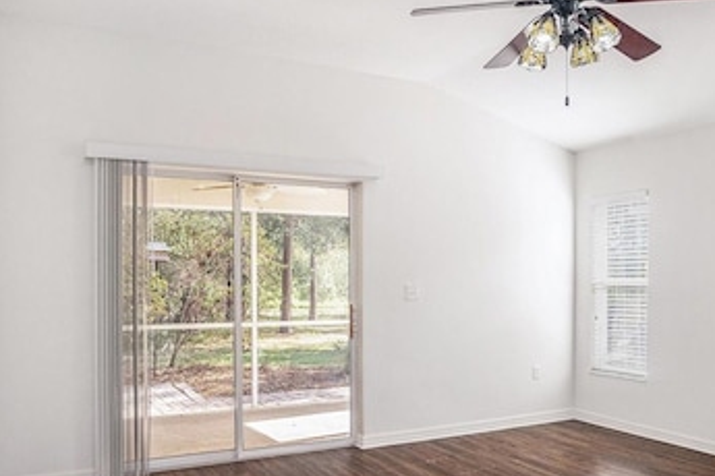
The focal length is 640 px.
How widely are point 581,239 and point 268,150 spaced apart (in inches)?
127

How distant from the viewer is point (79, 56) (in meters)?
4.66

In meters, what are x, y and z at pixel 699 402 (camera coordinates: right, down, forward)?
(2.83, 1.36, 4.99)

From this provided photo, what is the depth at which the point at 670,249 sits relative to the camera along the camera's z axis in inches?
211

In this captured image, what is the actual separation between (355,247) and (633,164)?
266cm

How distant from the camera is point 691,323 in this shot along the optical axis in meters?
5.12

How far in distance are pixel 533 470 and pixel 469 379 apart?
1287 millimetres

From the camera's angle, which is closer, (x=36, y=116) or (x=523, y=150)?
(x=36, y=116)

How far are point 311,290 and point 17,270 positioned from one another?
81.5 inches

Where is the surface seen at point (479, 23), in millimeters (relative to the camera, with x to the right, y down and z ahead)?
(811, -1378, 4272)

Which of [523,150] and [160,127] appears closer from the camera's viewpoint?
[160,127]

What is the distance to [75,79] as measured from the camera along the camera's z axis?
464 centimetres

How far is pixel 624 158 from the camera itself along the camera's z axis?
19.2 ft

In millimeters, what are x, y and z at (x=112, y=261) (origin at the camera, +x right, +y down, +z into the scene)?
(-1653, 181, 4573)

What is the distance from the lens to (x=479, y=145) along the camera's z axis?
19.4ft

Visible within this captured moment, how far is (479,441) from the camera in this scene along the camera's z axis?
538 cm

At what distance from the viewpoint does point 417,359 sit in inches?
216

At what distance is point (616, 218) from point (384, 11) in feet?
10.4

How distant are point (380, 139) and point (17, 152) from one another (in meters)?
2.63

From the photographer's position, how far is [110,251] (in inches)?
180
